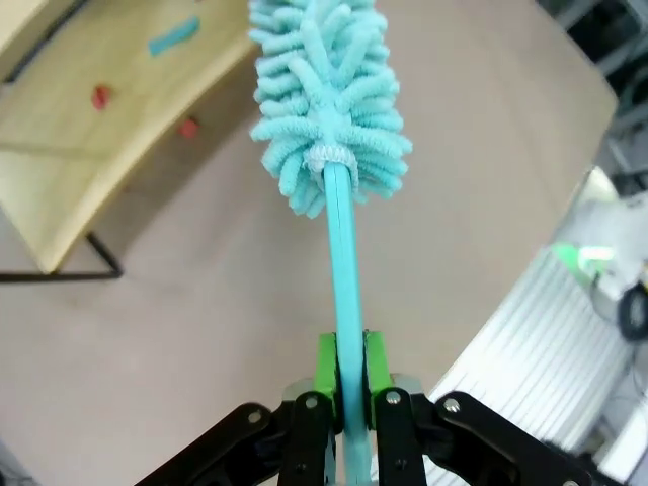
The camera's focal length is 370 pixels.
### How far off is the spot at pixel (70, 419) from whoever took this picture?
39.1 cm

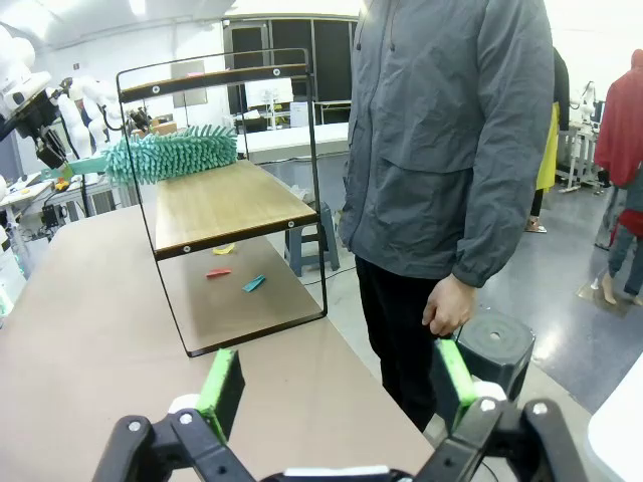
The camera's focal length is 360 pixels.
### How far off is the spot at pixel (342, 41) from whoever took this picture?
651.3 cm

